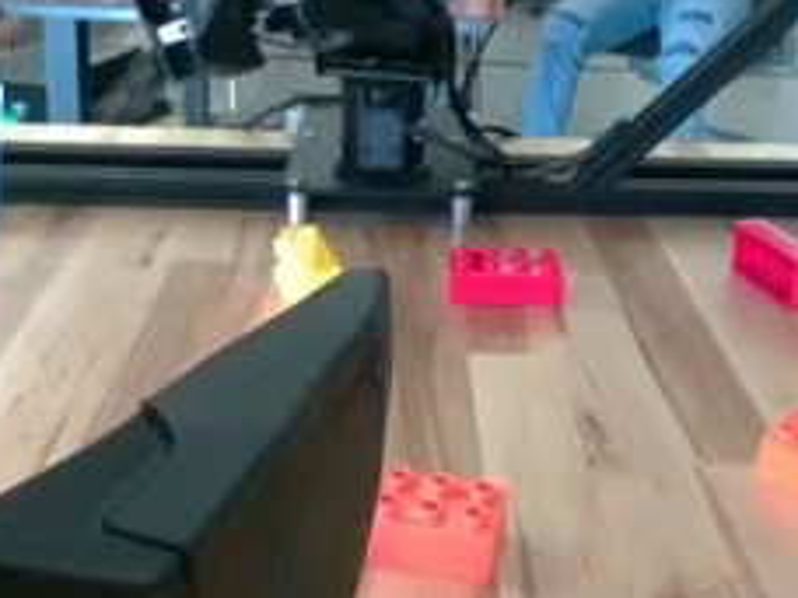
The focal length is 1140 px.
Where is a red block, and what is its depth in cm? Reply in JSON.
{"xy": [439, 512], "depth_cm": 40.3}
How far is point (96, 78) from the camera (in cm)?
210.4
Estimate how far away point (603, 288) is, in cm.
65.6
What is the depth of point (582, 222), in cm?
76.4
